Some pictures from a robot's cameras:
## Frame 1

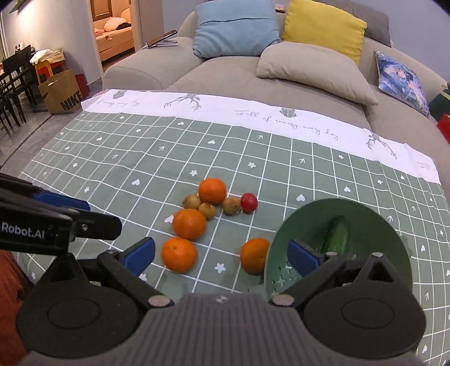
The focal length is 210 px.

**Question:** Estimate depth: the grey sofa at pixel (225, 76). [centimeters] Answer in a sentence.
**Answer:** From where the picture was taken, the grey sofa at pixel (225, 76) is about 68.1 cm away.

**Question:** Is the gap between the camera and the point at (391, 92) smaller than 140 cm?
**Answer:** Yes.

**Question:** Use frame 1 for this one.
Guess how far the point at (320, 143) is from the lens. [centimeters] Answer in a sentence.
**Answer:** The depth of the point at (320, 143) is 43.8 cm.

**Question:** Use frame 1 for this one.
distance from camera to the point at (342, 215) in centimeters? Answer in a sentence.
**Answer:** Looking through the camera, the point at (342, 215) is about 24.4 cm away.

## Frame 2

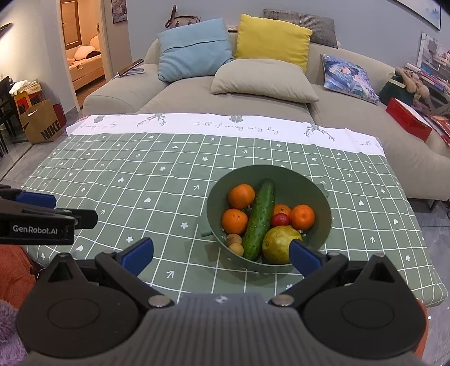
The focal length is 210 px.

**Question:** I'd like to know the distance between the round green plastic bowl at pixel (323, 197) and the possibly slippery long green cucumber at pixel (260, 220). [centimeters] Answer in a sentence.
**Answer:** The distance of the round green plastic bowl at pixel (323, 197) from the possibly slippery long green cucumber at pixel (260, 220) is about 11.3 cm.

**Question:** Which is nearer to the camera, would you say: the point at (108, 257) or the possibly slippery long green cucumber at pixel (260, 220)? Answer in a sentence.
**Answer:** Measured from the camera, the closer of the point at (108, 257) and the possibly slippery long green cucumber at pixel (260, 220) is the point at (108, 257).

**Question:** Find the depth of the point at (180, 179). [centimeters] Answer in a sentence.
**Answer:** The point at (180, 179) sits 46.4 cm from the camera.

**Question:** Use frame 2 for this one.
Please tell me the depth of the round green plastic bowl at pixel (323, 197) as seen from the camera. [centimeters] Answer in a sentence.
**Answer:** The round green plastic bowl at pixel (323, 197) sits 32.1 cm from the camera.

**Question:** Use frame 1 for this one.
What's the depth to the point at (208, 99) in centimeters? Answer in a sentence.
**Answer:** Looking through the camera, the point at (208, 99) is about 56.9 cm away.

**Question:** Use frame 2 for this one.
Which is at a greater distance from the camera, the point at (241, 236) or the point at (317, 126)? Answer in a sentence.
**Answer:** In terms of distance to the camera, between the point at (241, 236) and the point at (317, 126) the larger belongs to the point at (317, 126).

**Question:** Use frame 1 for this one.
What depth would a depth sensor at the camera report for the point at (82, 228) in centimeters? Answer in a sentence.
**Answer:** The distance from the camera to the point at (82, 228) is 10.8 cm.

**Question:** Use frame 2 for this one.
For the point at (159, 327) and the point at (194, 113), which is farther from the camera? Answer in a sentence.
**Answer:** Between the point at (159, 327) and the point at (194, 113), the one lying at greater depth is the point at (194, 113).

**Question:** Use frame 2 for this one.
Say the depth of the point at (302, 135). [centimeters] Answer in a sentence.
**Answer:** The point at (302, 135) lies at roughly 61.2 cm from the camera.

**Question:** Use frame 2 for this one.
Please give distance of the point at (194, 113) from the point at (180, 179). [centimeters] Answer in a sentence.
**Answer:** The real-world distance between the point at (194, 113) and the point at (180, 179) is approximately 35.5 cm.

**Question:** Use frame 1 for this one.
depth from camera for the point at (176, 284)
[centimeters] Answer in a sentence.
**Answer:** The point at (176, 284) lies at roughly 24.8 cm from the camera.

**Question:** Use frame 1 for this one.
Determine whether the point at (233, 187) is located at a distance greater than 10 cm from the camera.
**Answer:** Yes.

